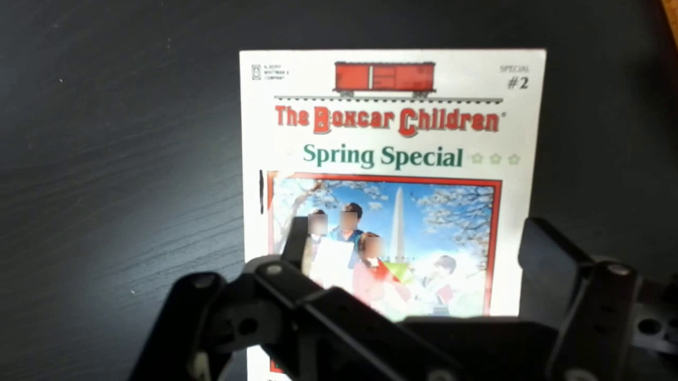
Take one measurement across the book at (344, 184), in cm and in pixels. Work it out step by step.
Physical size ≈ 14.1 cm
Edge pixels: (243, 185), (531, 184)
Apparent size = sqrt((531 - 243)^2 + (185 - 184)^2) = 288 px
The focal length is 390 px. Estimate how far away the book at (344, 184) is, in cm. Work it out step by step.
Depth = focal length * physical size / apparent size = 390 * 14.1 / 288 = 19.1 cm
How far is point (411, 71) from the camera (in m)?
0.18
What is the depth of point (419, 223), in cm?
19.2
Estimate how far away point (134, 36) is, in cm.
19.7
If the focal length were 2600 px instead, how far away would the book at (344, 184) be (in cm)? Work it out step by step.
Depth = focal length * physical size / apparent size = 2600 * 14.1 / 288 = 127.3 cm
